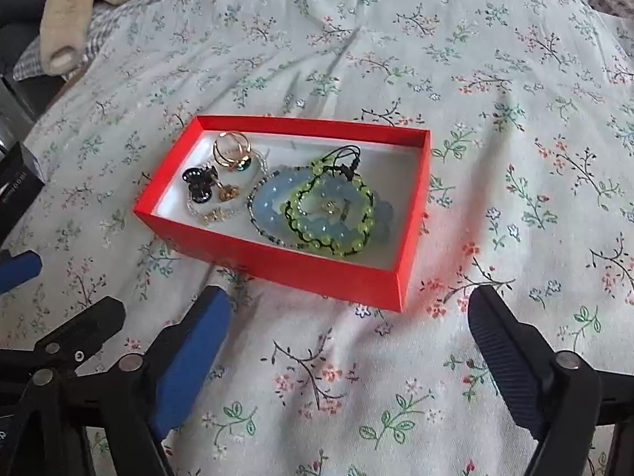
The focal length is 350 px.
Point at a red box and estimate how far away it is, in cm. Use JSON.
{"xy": [338, 278], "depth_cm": 17.3}
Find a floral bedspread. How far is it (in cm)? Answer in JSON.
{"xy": [623, 184], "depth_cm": 21.4}
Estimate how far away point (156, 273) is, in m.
0.231
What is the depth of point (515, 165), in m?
0.236
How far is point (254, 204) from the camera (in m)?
0.198
